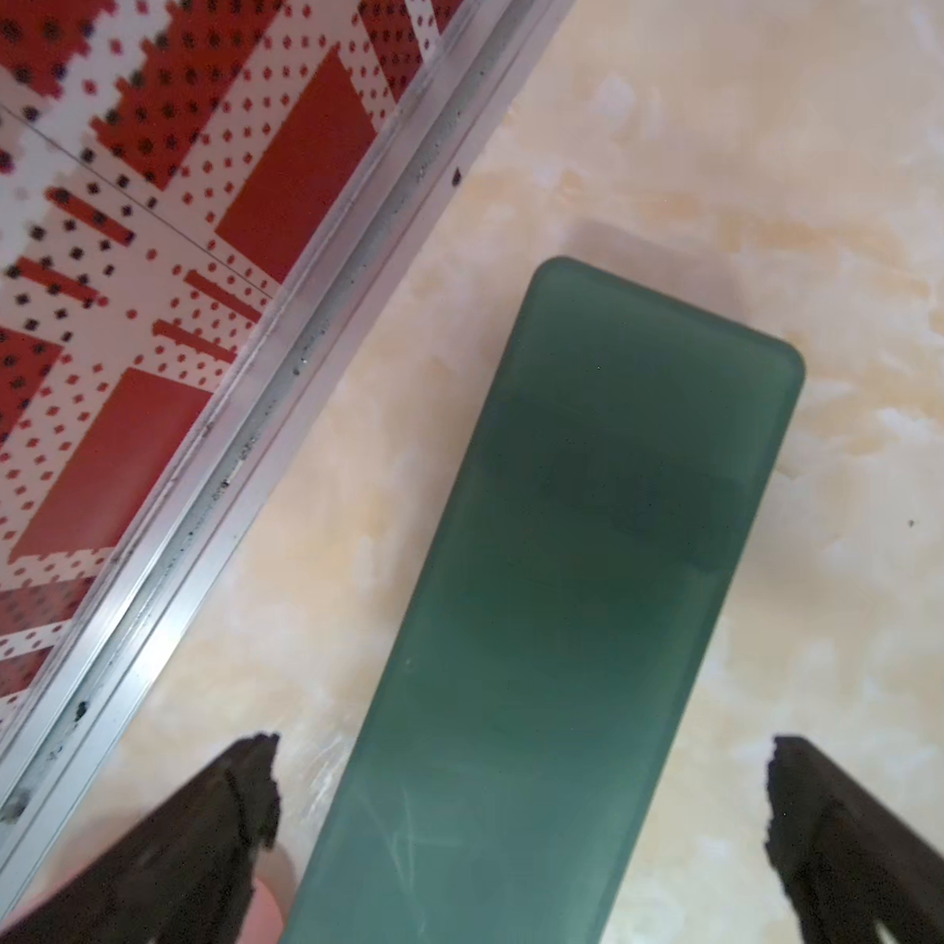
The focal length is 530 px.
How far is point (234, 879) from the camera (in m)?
0.086
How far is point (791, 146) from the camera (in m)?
0.150
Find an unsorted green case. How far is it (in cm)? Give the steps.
Pixel: (499, 781)
Edge pixels: (413, 595), (686, 700)
Size in the image = √((686 - 413)² + (700 - 595)²) = 292 px
True size ≈ 6.7 cm
Depth = focal length × true size / size in the image = 530 × 6.7 / 292 = 12.2 cm
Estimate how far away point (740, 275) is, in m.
0.149
